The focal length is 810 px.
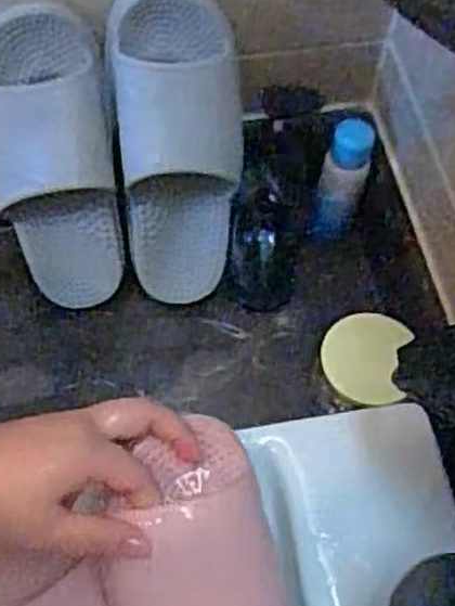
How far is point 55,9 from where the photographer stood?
62.8 cm

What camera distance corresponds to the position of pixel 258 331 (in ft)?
2.55

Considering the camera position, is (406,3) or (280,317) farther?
(280,317)

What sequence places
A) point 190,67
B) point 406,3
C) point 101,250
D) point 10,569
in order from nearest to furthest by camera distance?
point 406,3
point 10,569
point 190,67
point 101,250

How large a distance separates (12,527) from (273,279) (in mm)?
414

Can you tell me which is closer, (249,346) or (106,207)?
(106,207)

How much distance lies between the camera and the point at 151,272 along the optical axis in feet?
2.46

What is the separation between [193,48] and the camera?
654mm

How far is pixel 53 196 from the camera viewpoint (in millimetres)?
687

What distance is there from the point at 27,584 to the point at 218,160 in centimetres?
35.4

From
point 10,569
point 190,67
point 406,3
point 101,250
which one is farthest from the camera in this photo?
point 101,250

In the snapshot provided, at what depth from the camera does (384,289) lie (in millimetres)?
761

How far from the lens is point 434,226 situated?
2.460ft

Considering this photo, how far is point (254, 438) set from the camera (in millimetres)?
597

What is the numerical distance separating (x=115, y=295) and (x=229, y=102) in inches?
8.32

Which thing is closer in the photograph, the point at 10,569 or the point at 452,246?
the point at 10,569

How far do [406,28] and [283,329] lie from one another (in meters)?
0.28

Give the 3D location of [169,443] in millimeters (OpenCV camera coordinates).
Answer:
(-35, 86, 494)

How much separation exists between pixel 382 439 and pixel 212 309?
0.842 feet

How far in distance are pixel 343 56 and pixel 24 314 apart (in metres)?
0.38

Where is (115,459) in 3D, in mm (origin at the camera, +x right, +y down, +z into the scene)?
(-63, 88, 451)

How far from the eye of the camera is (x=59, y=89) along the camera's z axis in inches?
25.63

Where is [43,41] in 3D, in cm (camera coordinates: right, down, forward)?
(-14.1, -19.9, 64.0)
